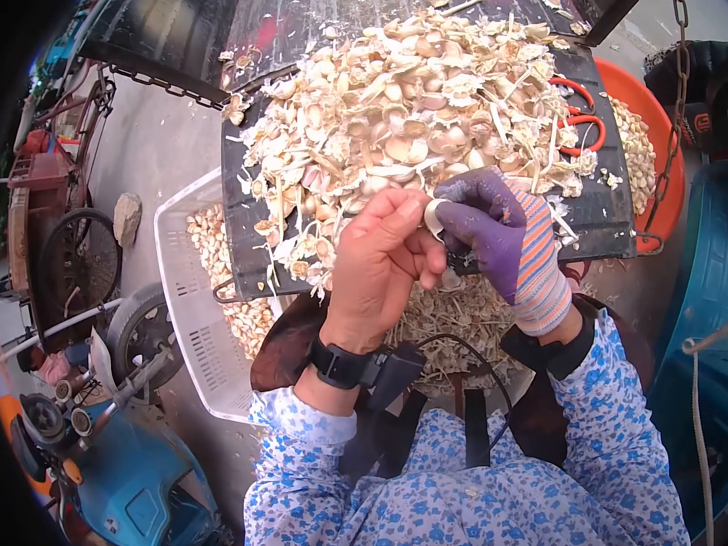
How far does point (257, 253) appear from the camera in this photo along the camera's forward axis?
13.76 inches

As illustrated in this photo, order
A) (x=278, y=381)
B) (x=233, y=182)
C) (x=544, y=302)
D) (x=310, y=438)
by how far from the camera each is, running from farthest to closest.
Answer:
(x=233, y=182)
(x=278, y=381)
(x=310, y=438)
(x=544, y=302)

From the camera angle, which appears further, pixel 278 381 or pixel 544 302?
pixel 278 381

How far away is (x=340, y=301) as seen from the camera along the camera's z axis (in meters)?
0.214

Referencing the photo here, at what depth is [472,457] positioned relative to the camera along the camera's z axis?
0.287 meters

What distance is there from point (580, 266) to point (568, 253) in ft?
1.356

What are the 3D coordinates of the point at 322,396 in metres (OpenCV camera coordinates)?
(-0.038, 0.106, 0.225)

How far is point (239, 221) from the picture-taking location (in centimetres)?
35.6

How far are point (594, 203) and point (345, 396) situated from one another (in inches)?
13.16

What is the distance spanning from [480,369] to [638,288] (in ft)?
1.858

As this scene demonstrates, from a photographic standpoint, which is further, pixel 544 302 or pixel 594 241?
pixel 594 241

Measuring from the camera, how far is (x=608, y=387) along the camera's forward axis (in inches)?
6.18

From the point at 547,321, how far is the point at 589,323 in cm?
5.0

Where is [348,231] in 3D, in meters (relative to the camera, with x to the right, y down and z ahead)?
(-0.013, -0.034, 0.227)

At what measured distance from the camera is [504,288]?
17.4 cm

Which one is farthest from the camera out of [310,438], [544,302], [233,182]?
[233,182]

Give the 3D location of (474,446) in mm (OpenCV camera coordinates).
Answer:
(137, 230, 295)

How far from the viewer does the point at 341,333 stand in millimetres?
217

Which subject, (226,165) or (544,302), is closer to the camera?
(544,302)

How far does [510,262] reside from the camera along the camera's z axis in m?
0.163

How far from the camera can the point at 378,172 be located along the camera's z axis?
0.264 meters

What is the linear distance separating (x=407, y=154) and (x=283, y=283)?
0.217 meters

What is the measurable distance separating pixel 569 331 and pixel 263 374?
0.308 metres
